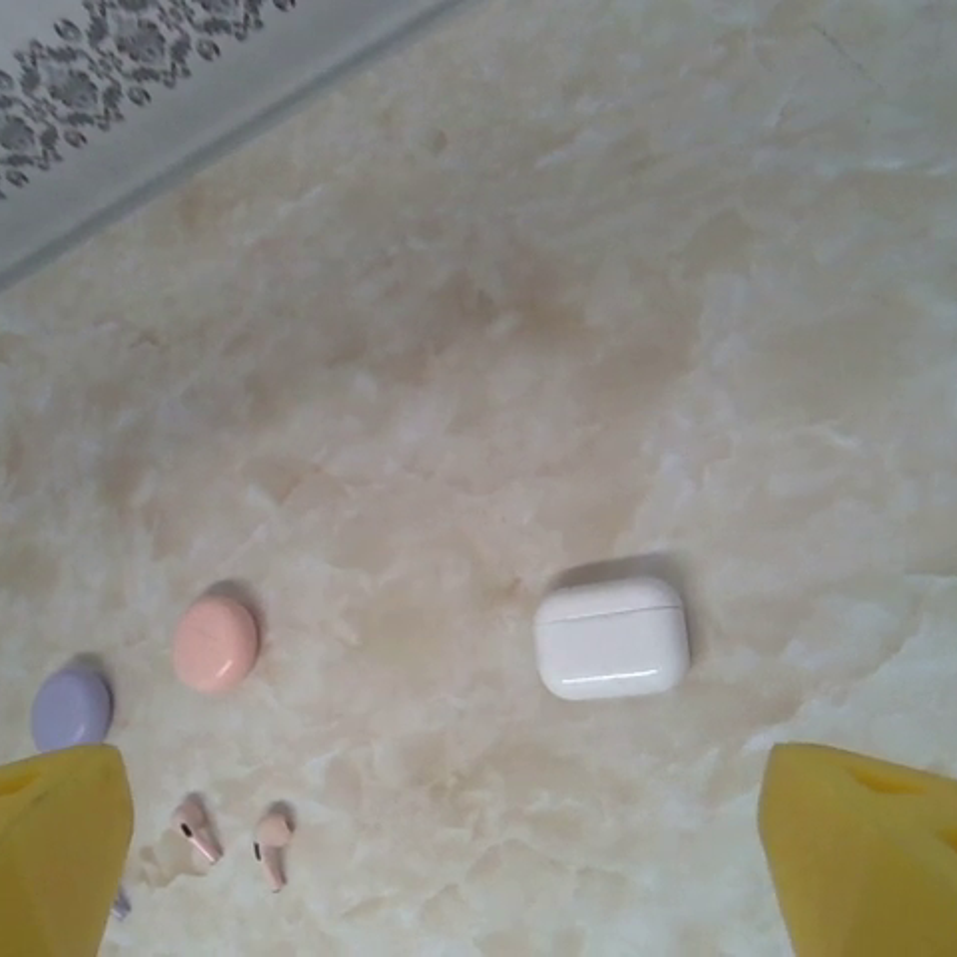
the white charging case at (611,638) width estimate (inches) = 2.3
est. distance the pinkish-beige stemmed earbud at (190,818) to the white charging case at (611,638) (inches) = 9.0
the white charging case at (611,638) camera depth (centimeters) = 30.0
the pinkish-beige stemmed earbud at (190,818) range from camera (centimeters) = 38.1
